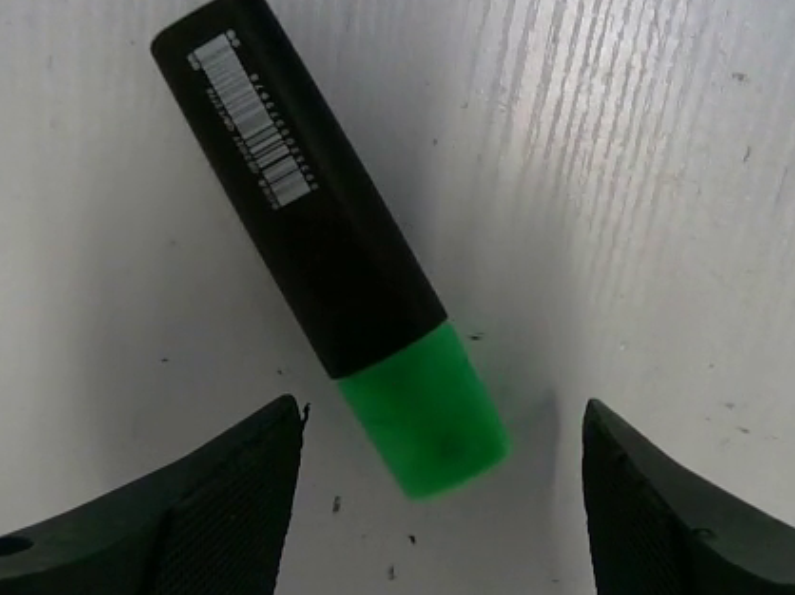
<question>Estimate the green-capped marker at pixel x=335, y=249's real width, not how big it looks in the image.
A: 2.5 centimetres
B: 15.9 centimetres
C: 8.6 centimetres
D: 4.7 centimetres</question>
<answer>A</answer>
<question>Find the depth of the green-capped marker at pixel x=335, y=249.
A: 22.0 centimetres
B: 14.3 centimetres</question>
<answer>B</answer>
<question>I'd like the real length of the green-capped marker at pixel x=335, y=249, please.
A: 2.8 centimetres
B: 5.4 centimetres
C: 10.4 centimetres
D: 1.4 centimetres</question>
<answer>C</answer>
